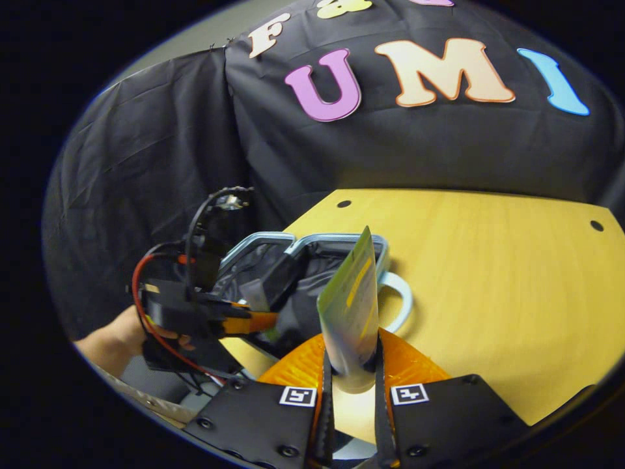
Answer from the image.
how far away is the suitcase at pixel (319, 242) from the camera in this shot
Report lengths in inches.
The suitcase at pixel (319, 242) sits about 20.0 in away.
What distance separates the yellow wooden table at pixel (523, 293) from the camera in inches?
Close to 8.3 in.
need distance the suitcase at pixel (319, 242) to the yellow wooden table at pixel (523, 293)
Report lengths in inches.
It comes to 18.5 in.
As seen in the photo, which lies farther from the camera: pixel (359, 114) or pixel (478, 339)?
I'd go with pixel (359, 114).
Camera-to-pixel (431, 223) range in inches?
It's roughly 19.3 in from the lens.
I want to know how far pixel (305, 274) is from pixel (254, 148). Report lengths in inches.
About 30.3 in.
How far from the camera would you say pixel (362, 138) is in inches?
Somewhere near 24.9 in.
